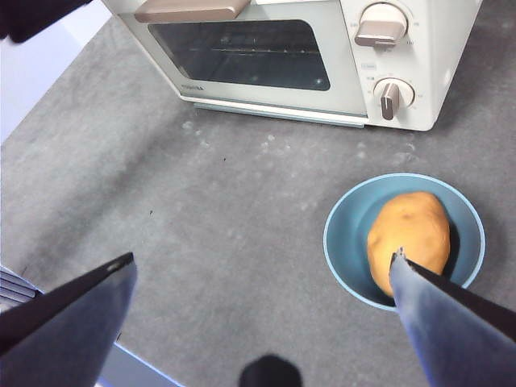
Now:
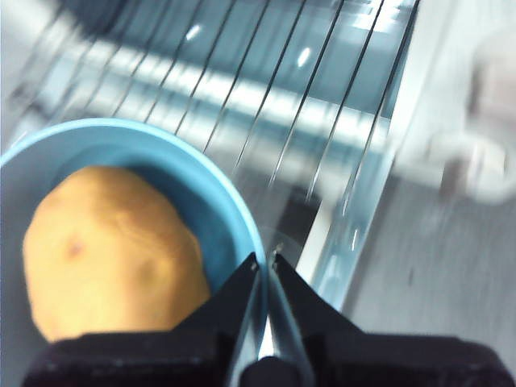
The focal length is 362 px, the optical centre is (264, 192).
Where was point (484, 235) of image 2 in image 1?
[435, 164]
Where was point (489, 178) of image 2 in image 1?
[417, 111]
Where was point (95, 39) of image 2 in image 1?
[203, 77]
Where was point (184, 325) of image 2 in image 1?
on the gripper
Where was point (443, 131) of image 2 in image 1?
[374, 75]
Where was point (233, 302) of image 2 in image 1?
on the gripper
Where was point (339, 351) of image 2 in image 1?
on the gripper
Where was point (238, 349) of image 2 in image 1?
on the gripper
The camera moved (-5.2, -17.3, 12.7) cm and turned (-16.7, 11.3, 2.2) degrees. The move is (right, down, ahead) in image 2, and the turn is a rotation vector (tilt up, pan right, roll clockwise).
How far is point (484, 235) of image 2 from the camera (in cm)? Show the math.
In image 1: (435, 164)
Lens distortion: small
Corrected for the turn = (435, 164) rotated by (16.7, -11.3, -2.2) degrees = (359, 53)
Parallax in y = 53 − 235 = -182 px
Pixels from centre = 53 − 192 = -139 px
Depth = (focal length × move down − pixels from centre × move ahead) ÷ parallax = (362 × (-17.3) − (-139) × 12.7) ÷ (-182) = (-6262.6 − (-1765.3)) ÷ (-182) = -4497.3 ÷ (-182) = 24.7 cm
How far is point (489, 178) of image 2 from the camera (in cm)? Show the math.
In image 1: (417, 111)
Lens distortion: small
Corrected for the turn = (417, 111) rotated by (16.7, -11.3, -2.2) degrees = (345, -7)
Parallax in y = -7 − 178 = -185 px
Pixels from centre = -7 − 192 = -199 px
Depth = (focal length × move down − pixels from centre × move ahead) ÷ parallax = (362 × (-17.3) − (-199) × 12.7) ÷ (-185) = (-6262.6 − (-2527.3)) ÷ (-185) = -3735.3 ÷ (-185) = 20.2 cm
